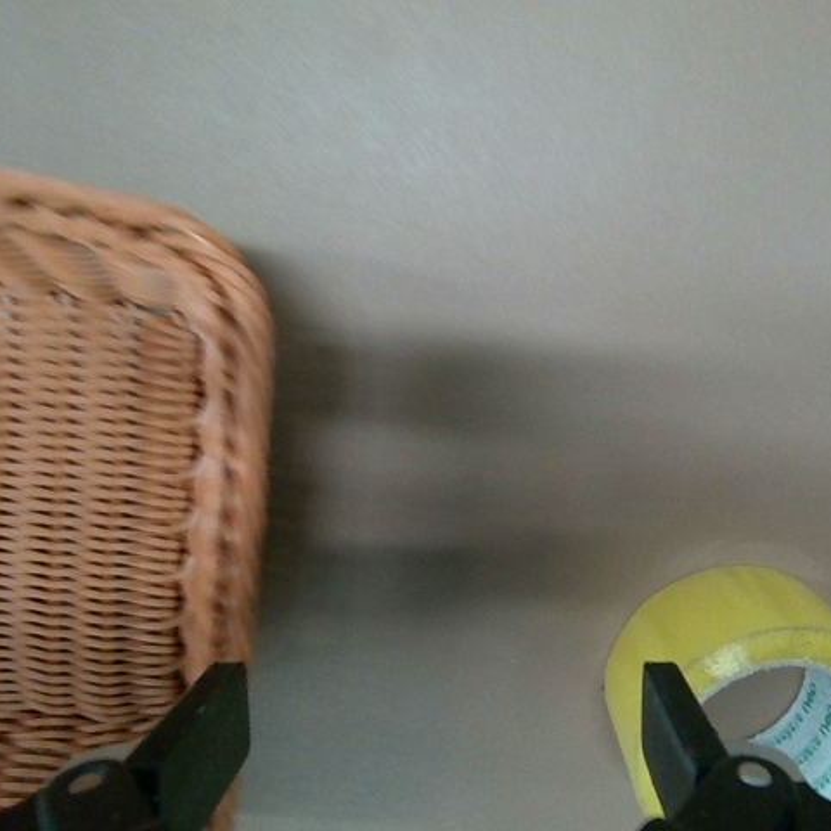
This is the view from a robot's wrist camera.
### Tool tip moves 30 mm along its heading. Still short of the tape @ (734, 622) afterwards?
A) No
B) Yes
B

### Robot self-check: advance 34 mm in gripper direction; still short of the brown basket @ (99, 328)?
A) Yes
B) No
A

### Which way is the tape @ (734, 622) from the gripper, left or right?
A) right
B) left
A

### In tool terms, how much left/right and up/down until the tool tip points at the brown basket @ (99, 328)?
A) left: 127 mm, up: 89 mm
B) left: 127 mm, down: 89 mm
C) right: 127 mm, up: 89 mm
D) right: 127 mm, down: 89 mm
A

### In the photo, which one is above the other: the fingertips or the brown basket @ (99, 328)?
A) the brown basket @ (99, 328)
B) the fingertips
A

